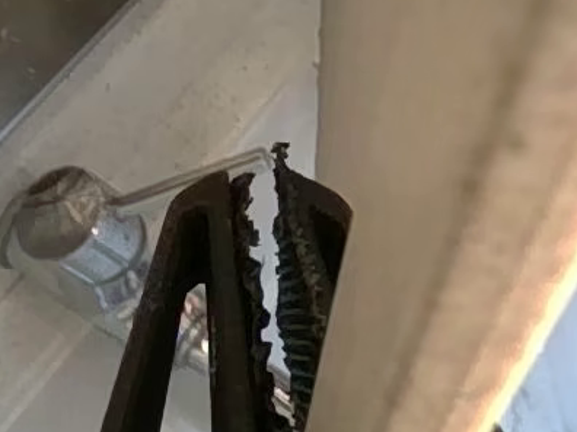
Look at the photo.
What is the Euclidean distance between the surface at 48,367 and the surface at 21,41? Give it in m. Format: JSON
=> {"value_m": 0.171}
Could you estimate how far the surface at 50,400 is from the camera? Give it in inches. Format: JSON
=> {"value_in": 18.9}
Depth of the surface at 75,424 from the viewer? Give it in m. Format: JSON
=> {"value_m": 0.477}
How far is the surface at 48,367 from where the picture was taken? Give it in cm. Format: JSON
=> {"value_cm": 48.6}
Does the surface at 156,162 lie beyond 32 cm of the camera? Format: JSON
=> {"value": true}
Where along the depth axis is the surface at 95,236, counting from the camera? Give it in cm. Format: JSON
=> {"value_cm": 39.5}
